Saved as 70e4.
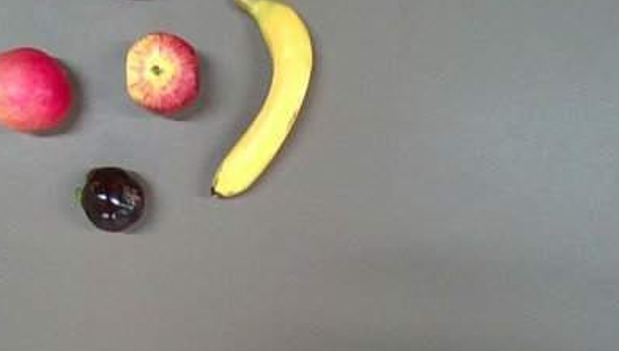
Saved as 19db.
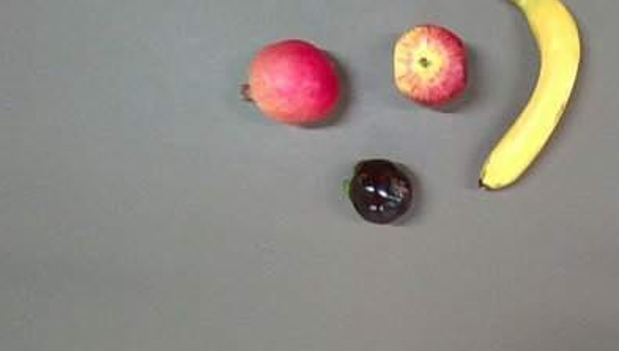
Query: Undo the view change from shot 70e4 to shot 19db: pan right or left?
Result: right
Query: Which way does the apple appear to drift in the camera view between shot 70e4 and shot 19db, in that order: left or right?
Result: right
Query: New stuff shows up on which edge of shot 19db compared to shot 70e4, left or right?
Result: left
